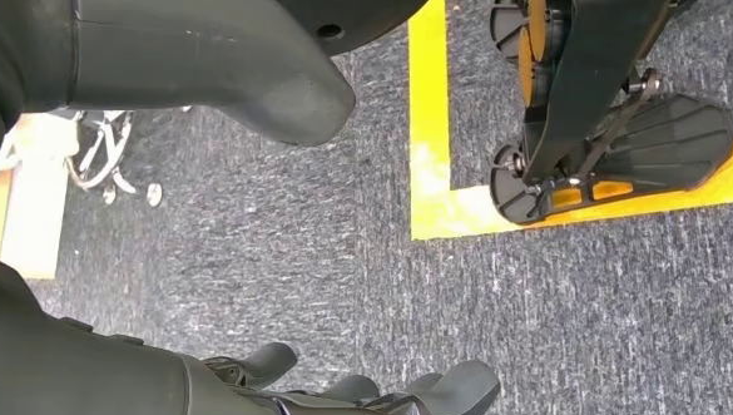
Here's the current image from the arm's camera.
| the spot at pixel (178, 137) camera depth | 95.1 cm |
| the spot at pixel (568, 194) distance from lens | 49.0 cm |
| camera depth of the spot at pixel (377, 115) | 66.6 cm |
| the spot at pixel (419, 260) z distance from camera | 58.9 cm |
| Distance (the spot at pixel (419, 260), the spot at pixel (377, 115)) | 19.0 cm |
